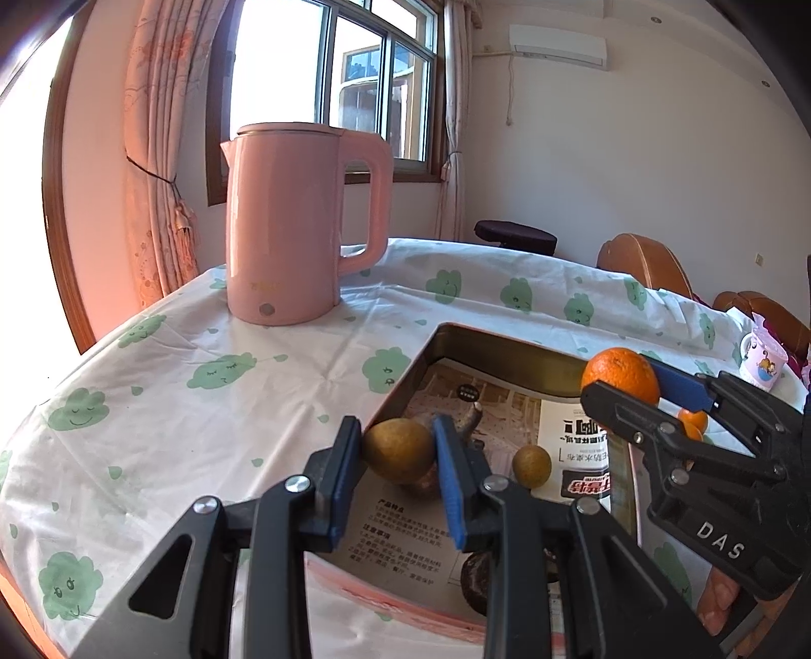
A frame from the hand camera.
If you put the small brownish-yellow fruit @ 398,449 next to the tall pink kettle @ 285,264 on a table, which would be longer? -> The tall pink kettle.
hey, quick one: if someone slid the small brownish-yellow fruit @ 398,449 over to the tall pink kettle @ 285,264, would it be getting closer to the camera or farther from it? -> Farther.
As seen in the frame, should the tall pink kettle @ 285,264 be carried up or down to reach the small brownish-yellow fruit @ 398,449? -> Down.
